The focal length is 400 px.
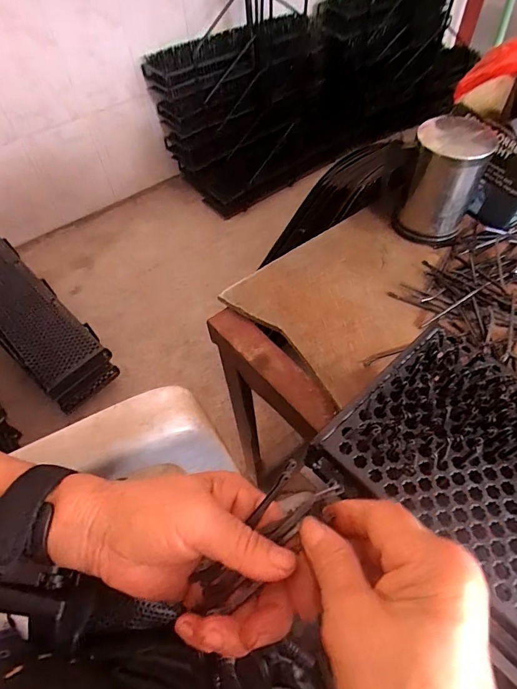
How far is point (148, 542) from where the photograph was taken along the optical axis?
0.636 ft

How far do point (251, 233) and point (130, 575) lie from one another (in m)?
1.080

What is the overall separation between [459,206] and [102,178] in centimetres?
117.7

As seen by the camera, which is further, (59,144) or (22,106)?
(59,144)

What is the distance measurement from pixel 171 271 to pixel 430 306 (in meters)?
0.962

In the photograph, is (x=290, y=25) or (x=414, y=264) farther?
(x=290, y=25)

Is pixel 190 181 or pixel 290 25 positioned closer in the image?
pixel 290 25

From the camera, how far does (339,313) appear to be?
16.92 inches

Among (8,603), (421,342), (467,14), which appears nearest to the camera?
(8,603)

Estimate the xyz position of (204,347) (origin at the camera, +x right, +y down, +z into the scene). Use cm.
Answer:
(-13.7, 0.9, 101.5)

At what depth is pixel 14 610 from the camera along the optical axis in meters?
0.219

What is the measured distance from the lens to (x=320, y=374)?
0.393 meters

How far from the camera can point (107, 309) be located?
1.304 metres

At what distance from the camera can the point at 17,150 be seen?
105.1cm

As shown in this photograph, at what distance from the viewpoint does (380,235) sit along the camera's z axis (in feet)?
1.662

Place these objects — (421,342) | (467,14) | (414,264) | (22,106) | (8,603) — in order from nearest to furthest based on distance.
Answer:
(8,603) < (421,342) < (414,264) < (22,106) < (467,14)

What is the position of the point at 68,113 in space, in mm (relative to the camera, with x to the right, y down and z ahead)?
(-450, -546, 950)

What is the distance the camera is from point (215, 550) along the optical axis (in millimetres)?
192

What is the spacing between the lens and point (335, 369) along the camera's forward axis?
0.394 m

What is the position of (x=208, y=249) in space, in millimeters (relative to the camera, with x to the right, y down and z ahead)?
(-150, -287, 1215)

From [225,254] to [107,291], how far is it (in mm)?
404

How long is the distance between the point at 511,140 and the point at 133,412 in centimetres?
47.2

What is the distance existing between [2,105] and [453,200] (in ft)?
3.162
